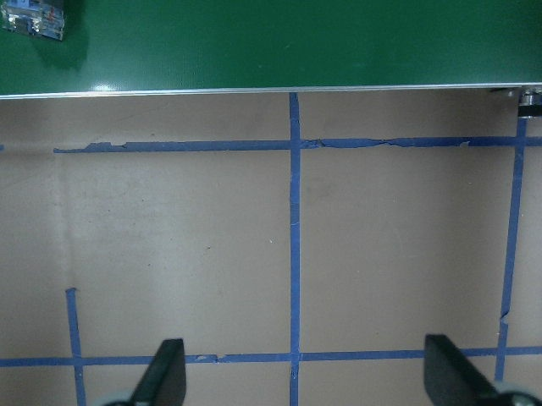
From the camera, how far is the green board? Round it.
Around 33 cm.

